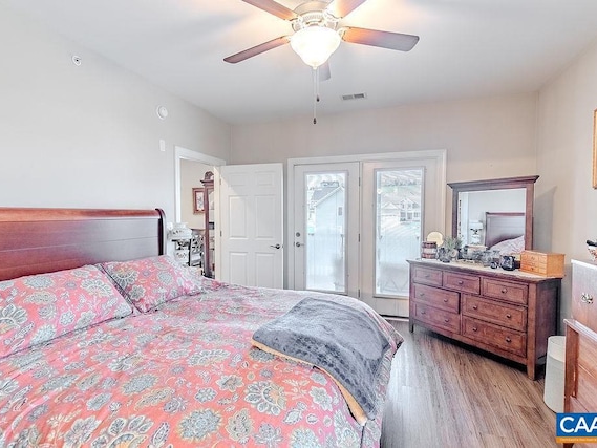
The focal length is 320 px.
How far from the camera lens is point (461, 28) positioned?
2.20 meters

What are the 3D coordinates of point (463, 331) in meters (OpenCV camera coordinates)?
(1.54, 1.00, 3.00)

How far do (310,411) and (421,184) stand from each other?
3.29m

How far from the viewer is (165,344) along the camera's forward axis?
4.81ft

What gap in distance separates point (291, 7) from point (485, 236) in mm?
2752

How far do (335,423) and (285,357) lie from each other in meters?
0.30

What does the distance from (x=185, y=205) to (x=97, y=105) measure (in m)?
4.13

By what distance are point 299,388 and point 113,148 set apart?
2.51 m

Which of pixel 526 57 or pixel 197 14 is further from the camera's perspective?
pixel 526 57

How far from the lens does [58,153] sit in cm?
221

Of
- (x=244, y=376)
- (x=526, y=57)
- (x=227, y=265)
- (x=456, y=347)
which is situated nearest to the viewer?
(x=244, y=376)

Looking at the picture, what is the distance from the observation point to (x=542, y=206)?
10.2ft

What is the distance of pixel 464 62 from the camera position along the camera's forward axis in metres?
2.70

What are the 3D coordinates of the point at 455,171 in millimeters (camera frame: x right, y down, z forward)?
(1801, -601, 3666)

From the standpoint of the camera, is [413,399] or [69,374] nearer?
[69,374]

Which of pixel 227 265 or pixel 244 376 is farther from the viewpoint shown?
pixel 227 265

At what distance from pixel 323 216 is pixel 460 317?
6.32ft

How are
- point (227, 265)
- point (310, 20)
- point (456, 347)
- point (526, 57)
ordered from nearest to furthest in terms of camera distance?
1. point (310, 20)
2. point (526, 57)
3. point (456, 347)
4. point (227, 265)

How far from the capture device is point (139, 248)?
2734 mm

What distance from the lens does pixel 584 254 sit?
2468mm

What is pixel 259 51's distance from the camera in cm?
196

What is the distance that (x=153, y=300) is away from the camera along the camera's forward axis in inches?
82.7

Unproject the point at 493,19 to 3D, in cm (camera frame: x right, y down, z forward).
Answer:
(127, -133, 209)
